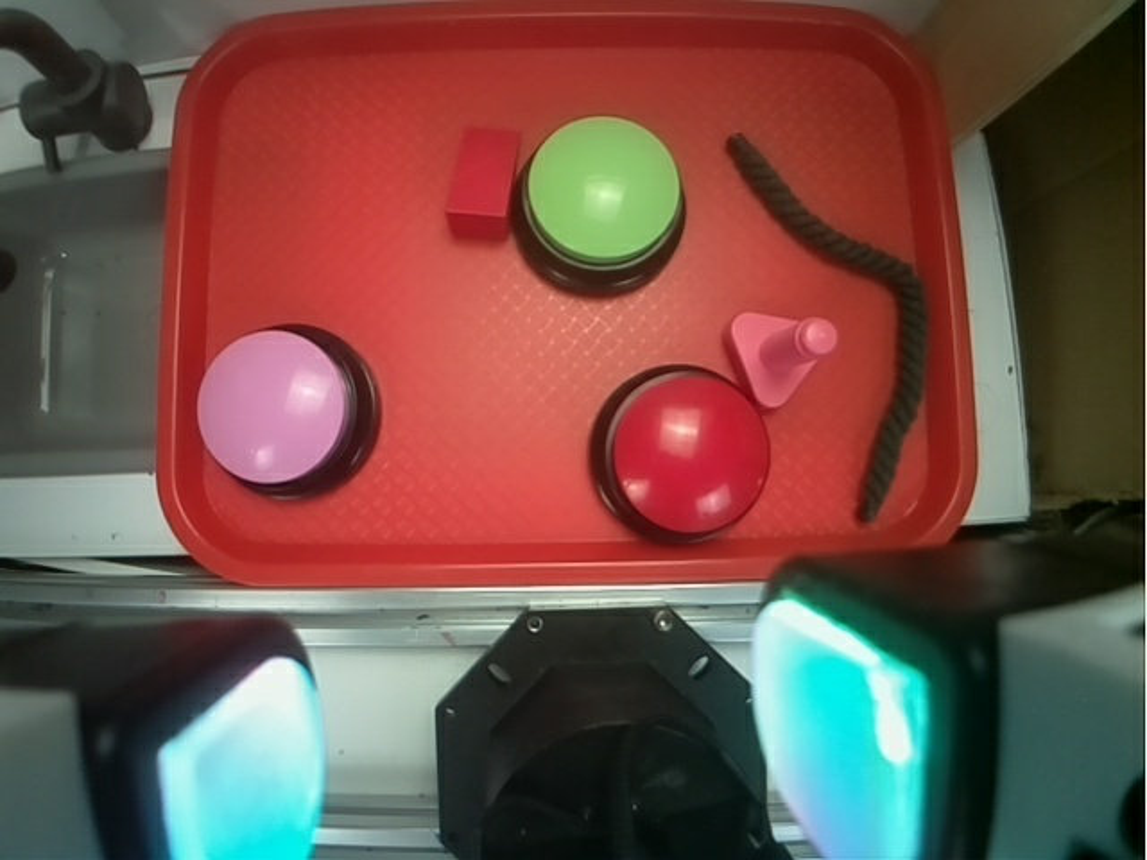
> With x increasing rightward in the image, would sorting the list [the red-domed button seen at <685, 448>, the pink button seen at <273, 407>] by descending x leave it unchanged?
yes
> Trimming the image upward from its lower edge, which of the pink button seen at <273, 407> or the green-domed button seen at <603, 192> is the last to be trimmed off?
the green-domed button
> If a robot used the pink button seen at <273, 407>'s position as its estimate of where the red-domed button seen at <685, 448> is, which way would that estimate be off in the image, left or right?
left
